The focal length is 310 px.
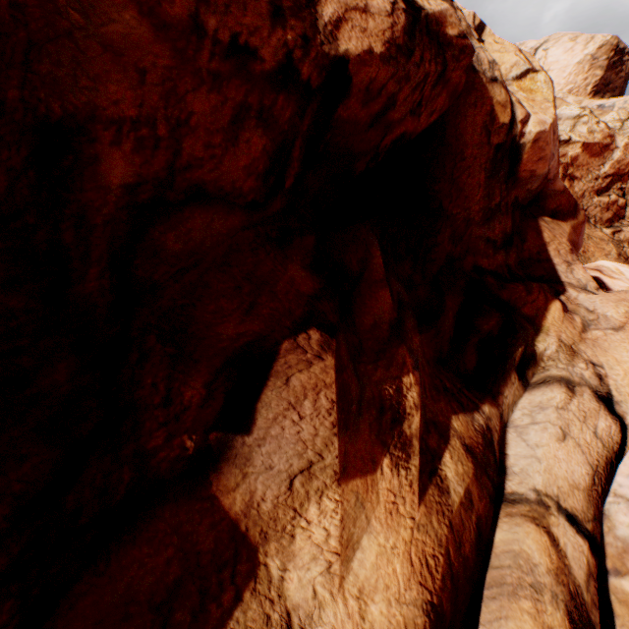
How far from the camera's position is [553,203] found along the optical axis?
9.02 meters

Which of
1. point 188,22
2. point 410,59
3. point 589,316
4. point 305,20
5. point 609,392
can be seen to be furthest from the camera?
point 589,316

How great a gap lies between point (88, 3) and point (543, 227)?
32.5 feet

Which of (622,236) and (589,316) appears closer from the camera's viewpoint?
(589,316)

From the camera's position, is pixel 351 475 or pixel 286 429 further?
pixel 351 475

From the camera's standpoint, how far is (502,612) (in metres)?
3.40

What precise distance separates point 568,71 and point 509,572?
110148 millimetres

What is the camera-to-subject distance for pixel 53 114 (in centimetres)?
226

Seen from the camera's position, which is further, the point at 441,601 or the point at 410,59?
the point at 410,59

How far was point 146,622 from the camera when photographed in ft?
7.69

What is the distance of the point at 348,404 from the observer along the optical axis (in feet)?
10.8

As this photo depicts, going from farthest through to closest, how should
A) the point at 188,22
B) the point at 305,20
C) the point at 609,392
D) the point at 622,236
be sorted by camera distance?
the point at 622,236 → the point at 609,392 → the point at 305,20 → the point at 188,22

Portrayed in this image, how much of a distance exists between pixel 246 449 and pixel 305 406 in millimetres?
661

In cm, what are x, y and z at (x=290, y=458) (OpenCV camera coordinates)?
(-23, 137, 299)

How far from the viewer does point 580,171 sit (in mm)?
19562

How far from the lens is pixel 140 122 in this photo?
100 inches

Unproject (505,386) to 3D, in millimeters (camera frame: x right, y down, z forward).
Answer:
(3326, 1257, 5473)

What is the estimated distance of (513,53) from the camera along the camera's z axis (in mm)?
9266

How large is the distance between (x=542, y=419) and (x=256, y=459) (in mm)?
4879

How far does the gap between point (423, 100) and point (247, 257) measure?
346cm

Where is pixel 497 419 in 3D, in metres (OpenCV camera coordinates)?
(3.02, 1.73, 5.19)

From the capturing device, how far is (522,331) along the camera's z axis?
576 centimetres

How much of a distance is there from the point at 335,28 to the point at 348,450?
14.0 ft
